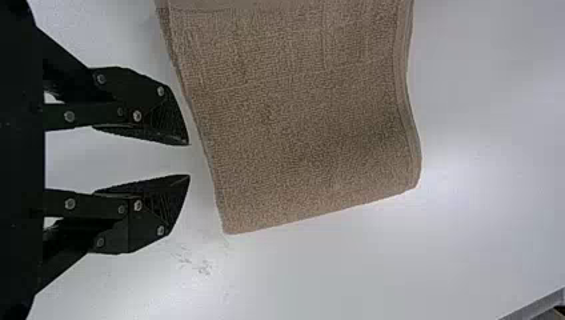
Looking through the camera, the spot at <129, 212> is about 5.3 inches away.
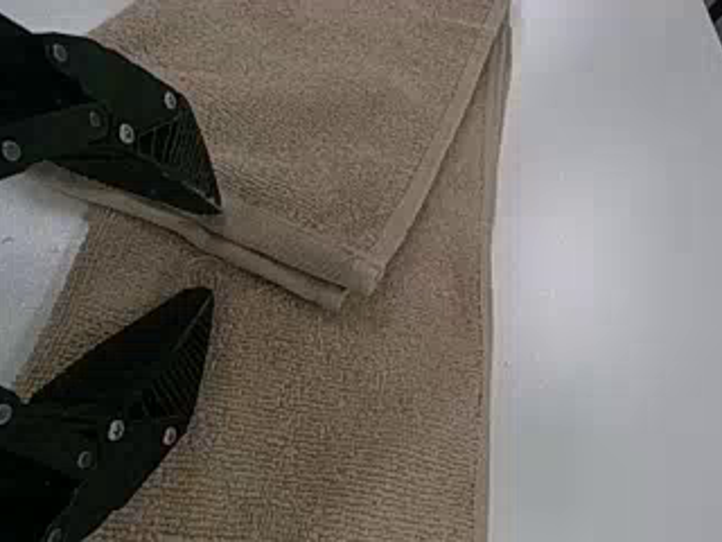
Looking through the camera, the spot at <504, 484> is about 7.5 inches away.
